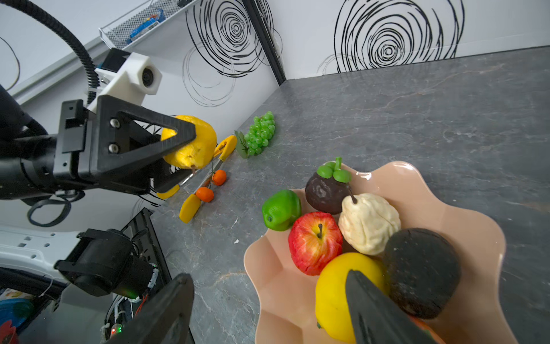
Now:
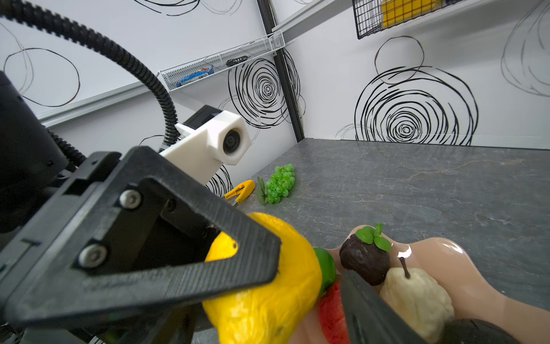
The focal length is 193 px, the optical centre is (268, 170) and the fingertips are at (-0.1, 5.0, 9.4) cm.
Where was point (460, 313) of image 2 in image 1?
[408, 225]
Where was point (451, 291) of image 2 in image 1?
[403, 208]
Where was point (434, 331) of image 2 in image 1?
[379, 243]
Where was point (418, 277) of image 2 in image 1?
[365, 200]
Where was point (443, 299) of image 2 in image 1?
[388, 216]
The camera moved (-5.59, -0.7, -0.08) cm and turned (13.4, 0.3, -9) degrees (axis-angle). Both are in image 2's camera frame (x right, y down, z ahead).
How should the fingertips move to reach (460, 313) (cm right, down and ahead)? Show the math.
In image 1: (408, 225)
Lens distortion: small
Without the rotation = (408, 225) rotated by (-13.4, -0.3, 9) degrees = (408, 303)
Parallax in x = 408 − 460 = -52 px
Pixels from centre = 408 − 268 = 140 px
Depth = (focal length × move right − pixels from centre × move ahead) ÷ parallax = (193 × (-5.59) − 140 × (-0.08)) ÷ (-52) = (-1078.87 − (-11.2)) ÷ (-52) = -1067.67 ÷ (-52) = 20.5 cm
Right of the camera ≈ 20.5 cm
Down from the camera ≈ 14.2 cm
From the fingertips = (right, down, depth) − fingertips = (20.5, 14.2, 20.5) − (-0.1, 5.0, 9.4) = (20.6, 9.2, 11.1) cm
Is that point where the fingertips would close? no
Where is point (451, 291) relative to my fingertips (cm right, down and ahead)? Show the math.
In image 1: (403, 208)
Lens distortion: small
Without the rotation = (403, 208) rotated by (-13.4, -0.3, 9) degrees = (402, 281)
Parallax in x = 402 − 451 = -49 px
Pixels from centre = 402 − 268 = 134 px
Depth = (focal length × move right − pixels from centre × move ahead) ÷ parallax = (193 × (-5.59) − 134 × (-0.08)) ÷ (-49) = (-1078.87 − (-10.72)) ÷ (-49) = -1068.15 ÷ (-49) = 21.8 cm
Right of the camera ≈ 20.7 cm
Down from the camera ≈ 12.9 cm
From the fingertips = (right, down, depth) − fingertips = (20.7, 12.9, 21.8) − (-0.1, 5.0, 9.4) = (20.8, 7.9, 12.4) cm
Is that point where the fingertips would close? no
